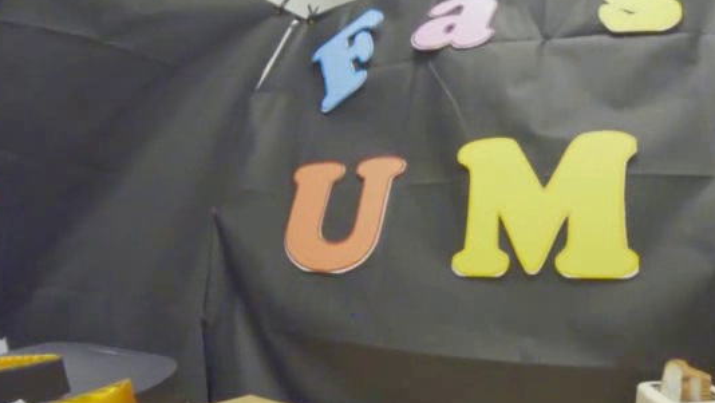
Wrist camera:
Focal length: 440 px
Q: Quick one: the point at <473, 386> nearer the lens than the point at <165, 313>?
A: Yes
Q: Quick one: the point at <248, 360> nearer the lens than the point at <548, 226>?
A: No
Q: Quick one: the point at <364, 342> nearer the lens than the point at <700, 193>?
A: No
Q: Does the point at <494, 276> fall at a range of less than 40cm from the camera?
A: No
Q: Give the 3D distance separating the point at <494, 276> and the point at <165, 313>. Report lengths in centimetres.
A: 98.4
